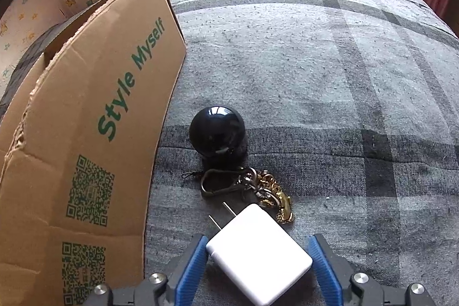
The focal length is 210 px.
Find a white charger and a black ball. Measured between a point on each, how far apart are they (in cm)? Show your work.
White charger: at (260, 258), depth ≈ 10.8 cm
Black ball: at (217, 128), depth ≈ 12.4 cm
Offset in the image plane ≈ 8.0 cm
Depth offset = 12.4 - 10.8 = 1.6 cm
Straight-line distance = √(offset in the image plane² + depth offset²) = √(8.0² + 1.6²) = 8.2 cm
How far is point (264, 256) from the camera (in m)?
0.108
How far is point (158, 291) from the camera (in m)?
0.068
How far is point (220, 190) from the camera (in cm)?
14.1
